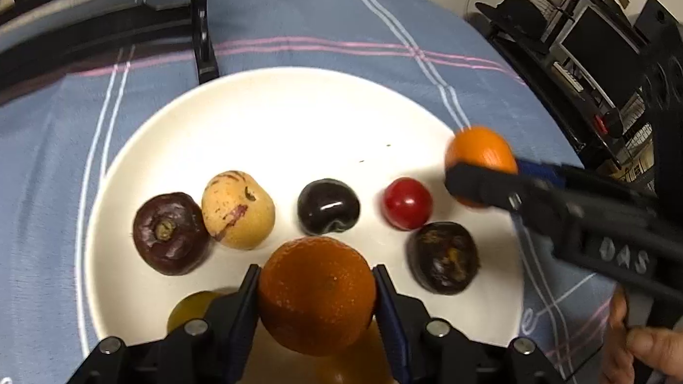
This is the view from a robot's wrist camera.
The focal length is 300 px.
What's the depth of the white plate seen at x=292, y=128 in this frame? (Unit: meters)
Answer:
0.208 m
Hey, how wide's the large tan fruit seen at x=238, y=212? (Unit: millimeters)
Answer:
39 mm
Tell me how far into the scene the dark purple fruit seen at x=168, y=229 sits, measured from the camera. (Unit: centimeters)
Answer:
13.4 cm
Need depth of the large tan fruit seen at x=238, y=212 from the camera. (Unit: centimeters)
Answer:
13.7 cm
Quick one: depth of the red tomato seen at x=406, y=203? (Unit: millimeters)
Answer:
171 mm
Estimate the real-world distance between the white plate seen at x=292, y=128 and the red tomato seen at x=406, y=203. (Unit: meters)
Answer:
0.095 m
